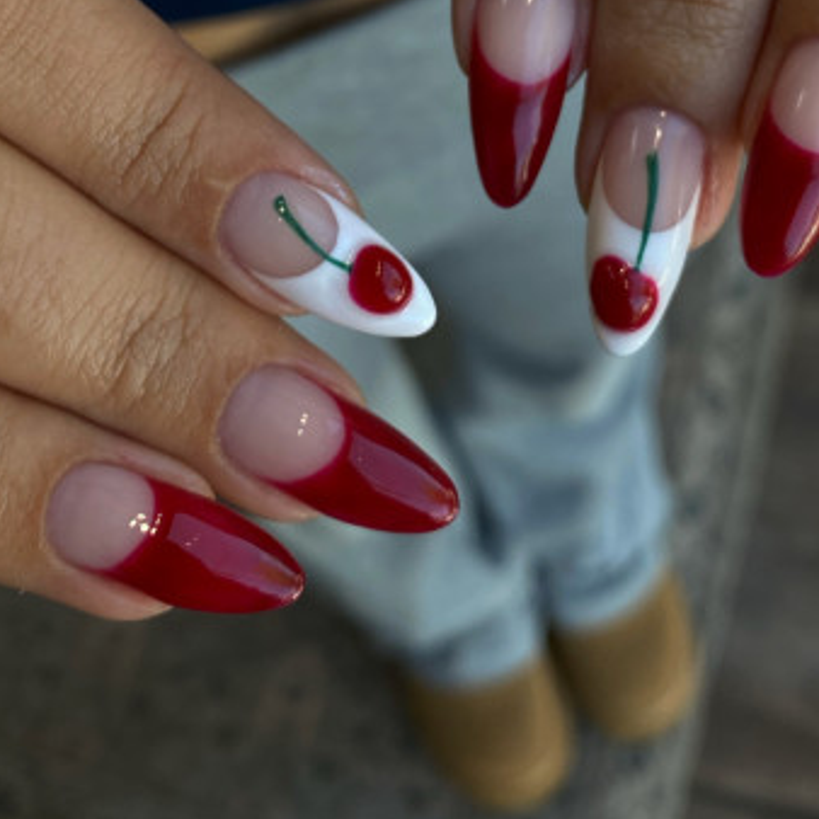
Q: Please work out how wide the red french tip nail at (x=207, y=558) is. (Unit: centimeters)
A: 1.1
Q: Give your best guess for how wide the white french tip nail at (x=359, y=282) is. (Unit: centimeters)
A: 1.1
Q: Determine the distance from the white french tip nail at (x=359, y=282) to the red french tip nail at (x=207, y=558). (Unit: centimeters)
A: 3.4
